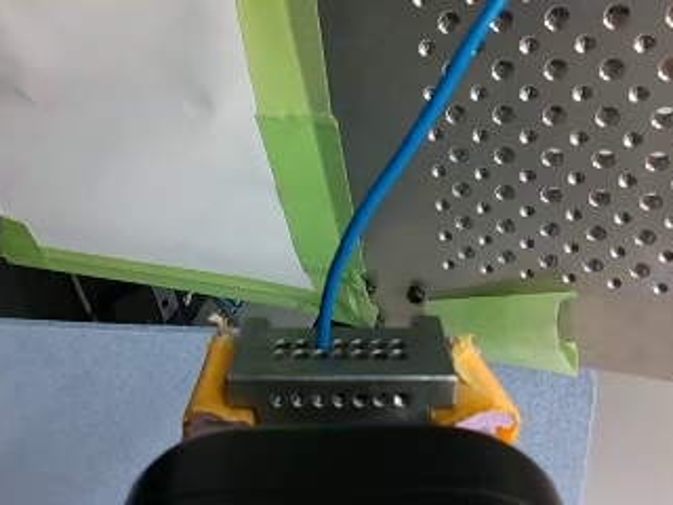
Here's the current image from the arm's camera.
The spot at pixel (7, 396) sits 52 cm from the camera.
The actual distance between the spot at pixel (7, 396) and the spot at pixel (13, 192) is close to 17 cm.
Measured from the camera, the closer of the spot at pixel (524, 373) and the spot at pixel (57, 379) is the spot at pixel (524, 373).
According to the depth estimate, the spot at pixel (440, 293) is 36 cm from the camera.
